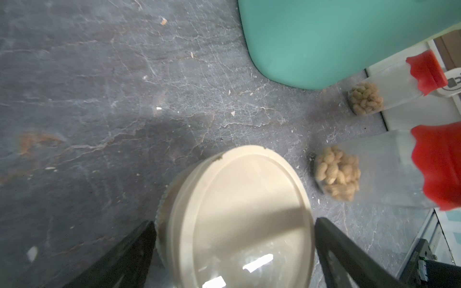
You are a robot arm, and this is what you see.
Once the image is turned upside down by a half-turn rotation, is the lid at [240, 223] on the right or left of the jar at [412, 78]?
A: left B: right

B

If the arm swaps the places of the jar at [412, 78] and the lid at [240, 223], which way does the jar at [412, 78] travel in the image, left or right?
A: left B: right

A

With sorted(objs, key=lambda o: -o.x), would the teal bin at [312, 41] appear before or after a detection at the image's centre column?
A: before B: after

A

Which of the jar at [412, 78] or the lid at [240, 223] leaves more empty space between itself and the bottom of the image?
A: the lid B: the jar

B

